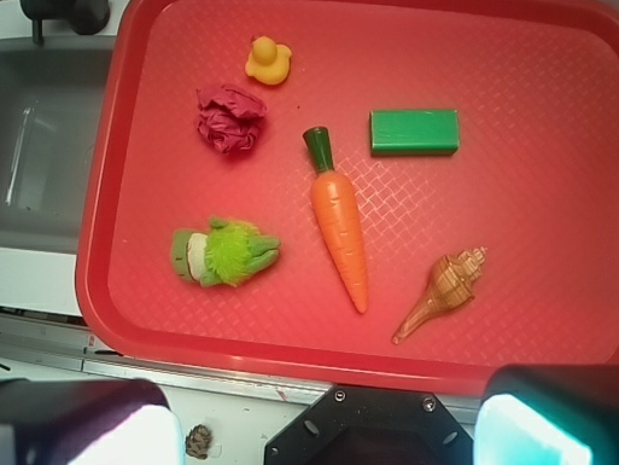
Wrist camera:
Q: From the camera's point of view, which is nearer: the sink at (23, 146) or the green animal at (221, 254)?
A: the green animal
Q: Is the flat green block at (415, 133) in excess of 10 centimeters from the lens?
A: yes
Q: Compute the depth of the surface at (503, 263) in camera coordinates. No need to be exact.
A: 29 centimeters
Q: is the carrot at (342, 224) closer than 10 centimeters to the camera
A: no
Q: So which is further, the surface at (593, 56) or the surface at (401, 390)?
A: the surface at (593, 56)
